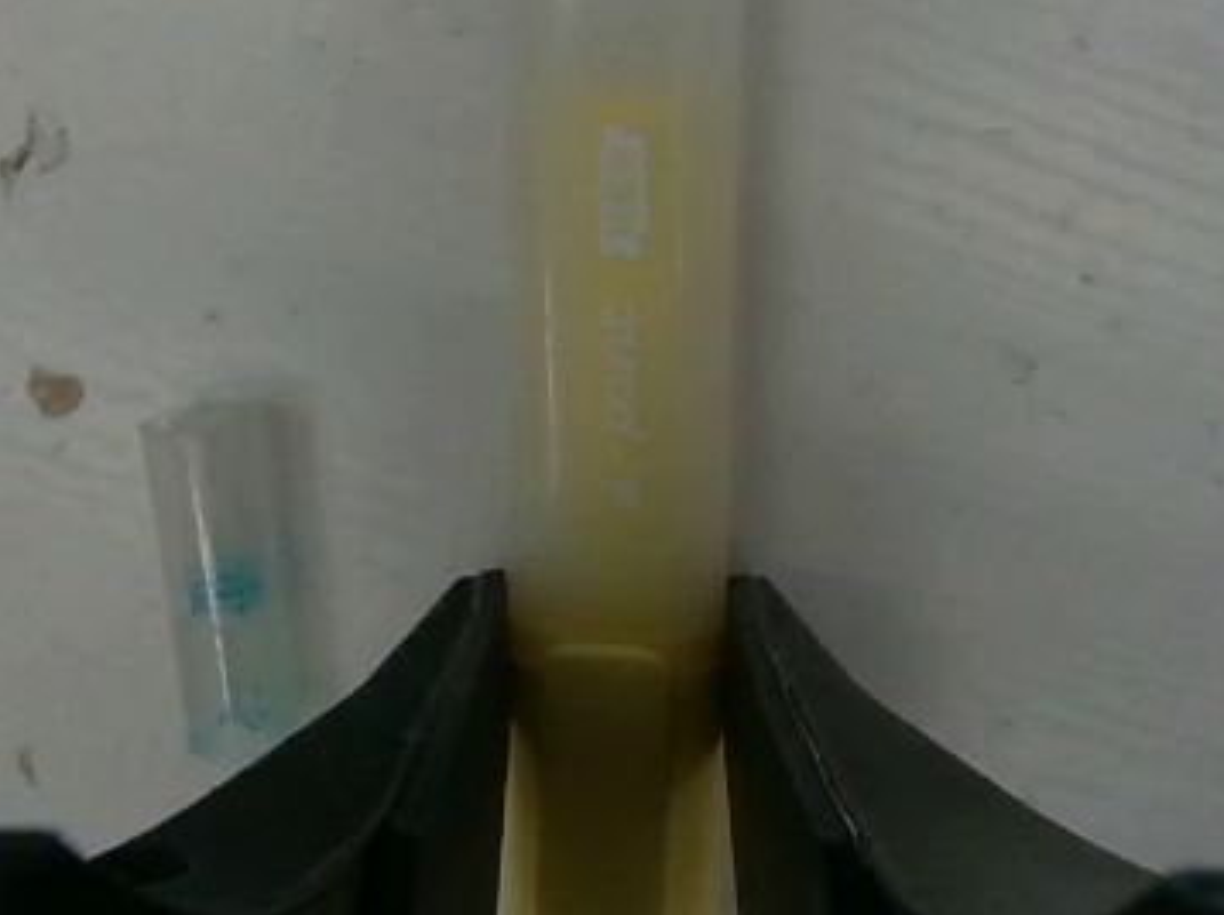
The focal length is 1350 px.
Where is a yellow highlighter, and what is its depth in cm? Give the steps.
Pixel: (625, 347)
Edge pixels: (526, 458), (732, 459)
Size in pixels = sqrt((732 - 526)**2 + (459 - 458)**2) = 206 px
Actual size ~ 2.1 cm
Distance from the camera = focal length * actual size / size in pixels = 1350 * 2.1 / 206 = 13.8 cm
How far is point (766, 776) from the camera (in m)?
0.104
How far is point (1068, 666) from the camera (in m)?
0.150
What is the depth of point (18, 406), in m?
0.154
